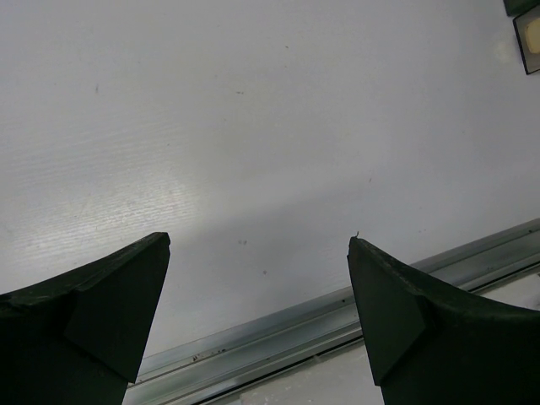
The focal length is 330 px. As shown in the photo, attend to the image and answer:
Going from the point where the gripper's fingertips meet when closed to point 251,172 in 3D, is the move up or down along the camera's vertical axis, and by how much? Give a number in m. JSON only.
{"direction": "up", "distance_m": 0.052}

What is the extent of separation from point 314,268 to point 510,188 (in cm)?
28.7

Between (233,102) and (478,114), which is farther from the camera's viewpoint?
(478,114)

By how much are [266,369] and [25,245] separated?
26.8 centimetres

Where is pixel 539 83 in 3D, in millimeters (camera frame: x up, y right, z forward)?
(165, 366, 445)

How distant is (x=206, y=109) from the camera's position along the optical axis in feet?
1.139

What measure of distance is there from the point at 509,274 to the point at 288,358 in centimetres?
31.5

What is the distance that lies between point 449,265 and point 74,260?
1.380 feet

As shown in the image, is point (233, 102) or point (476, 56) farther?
point (476, 56)

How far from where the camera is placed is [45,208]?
31.1cm

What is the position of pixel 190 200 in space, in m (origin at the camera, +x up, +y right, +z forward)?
(0.005, -0.082, 0.340)

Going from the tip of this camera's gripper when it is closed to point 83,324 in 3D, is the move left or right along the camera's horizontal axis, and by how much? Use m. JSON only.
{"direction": "left", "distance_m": 0.041}

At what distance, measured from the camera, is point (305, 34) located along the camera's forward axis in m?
0.375

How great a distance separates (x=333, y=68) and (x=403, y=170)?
14.5 centimetres

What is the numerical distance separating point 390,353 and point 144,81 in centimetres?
33.5

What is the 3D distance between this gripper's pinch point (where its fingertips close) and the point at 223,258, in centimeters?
20.5

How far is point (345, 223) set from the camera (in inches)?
14.82

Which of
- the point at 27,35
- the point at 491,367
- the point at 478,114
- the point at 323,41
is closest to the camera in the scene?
the point at 491,367

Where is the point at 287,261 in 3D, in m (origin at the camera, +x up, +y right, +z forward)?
(-0.061, 0.019, 0.360)

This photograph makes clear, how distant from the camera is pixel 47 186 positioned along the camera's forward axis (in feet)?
1.024

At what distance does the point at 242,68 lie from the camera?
0.357 metres

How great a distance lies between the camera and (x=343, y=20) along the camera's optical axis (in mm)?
386

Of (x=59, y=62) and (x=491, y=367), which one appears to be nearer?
(x=491, y=367)

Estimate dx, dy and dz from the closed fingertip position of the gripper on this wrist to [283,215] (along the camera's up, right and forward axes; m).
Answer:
(0.006, 0.020, 0.211)

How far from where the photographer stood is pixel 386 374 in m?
0.099

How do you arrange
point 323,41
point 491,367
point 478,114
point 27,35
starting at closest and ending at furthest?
1. point 491,367
2. point 27,35
3. point 323,41
4. point 478,114

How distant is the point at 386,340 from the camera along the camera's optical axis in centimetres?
10.0
